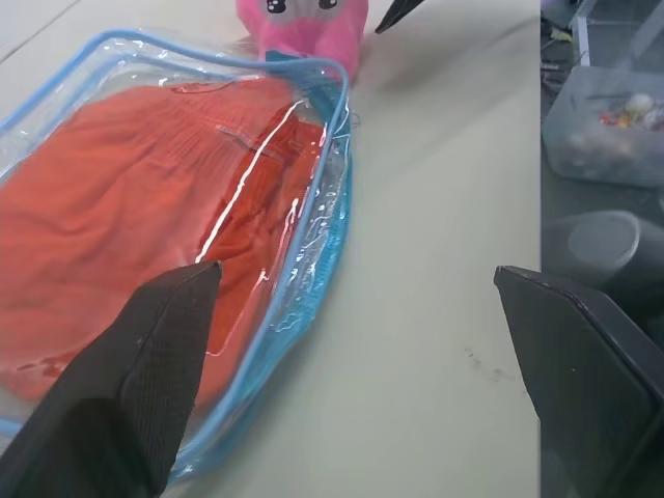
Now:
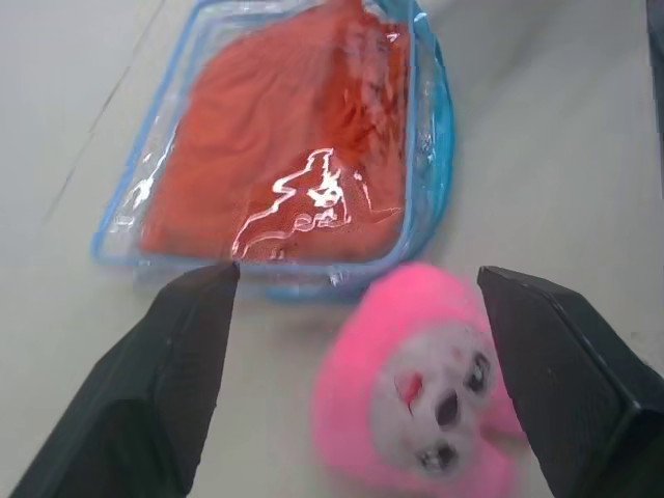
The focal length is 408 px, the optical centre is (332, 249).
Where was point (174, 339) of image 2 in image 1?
on the gripper
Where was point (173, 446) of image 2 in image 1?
on the gripper
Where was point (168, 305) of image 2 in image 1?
on the gripper
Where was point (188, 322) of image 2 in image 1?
on the gripper
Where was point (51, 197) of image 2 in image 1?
out of view
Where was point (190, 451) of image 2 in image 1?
on the gripper
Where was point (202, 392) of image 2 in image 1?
on the gripper
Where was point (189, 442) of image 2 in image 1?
on the gripper
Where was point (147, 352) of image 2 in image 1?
on the gripper
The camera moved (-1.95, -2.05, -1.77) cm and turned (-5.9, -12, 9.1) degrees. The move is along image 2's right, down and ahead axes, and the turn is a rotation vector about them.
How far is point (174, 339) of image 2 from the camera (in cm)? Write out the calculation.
Same point in image 1: it moves with the camera, so can't triangulate
Depth ≈ 6.4 cm
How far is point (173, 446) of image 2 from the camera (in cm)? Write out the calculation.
Same point in image 1: it moves with the camera, so can't triangulate
Depth ≈ 6.2 cm
